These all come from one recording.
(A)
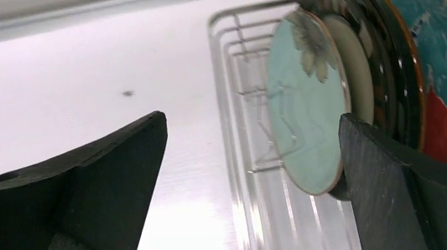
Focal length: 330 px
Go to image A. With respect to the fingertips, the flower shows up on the right side of the frame.
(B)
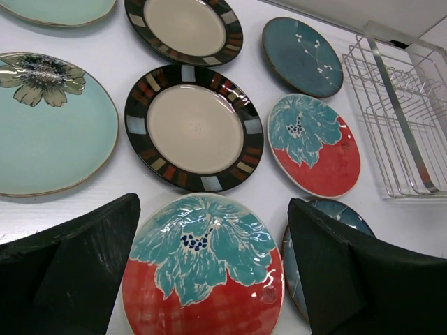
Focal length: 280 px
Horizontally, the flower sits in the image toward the left.
